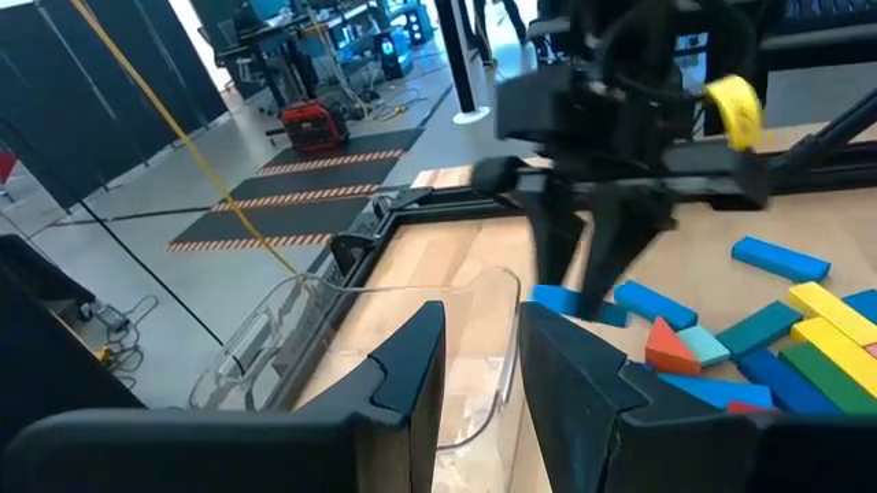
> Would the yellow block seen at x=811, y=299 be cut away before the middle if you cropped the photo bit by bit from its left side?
no
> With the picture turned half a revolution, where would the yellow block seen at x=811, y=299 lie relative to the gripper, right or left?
left
